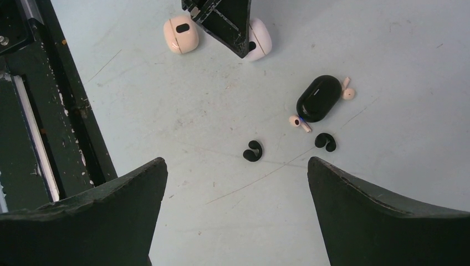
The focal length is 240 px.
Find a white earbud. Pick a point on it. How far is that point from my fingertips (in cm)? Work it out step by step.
Where the fingertips would meet: pixel (235, 162), depth ≈ 14.9 cm
White earbud: pixel (296, 121), depth ≈ 30.3 cm
Ahead = object depth − fingertip depth = 30.3 − 14.9 = 15.4 cm
Right of the fingertips ≈ 7.6 cm
Down from the fingertips ≈ -3.3 cm
Total distance = √(ahead² + right² + down²) = √(15.4² + 7.6² + (-3.3)²) = 17.5 cm
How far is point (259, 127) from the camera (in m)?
0.317
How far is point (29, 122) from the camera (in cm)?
34.3
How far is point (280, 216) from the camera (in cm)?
29.5
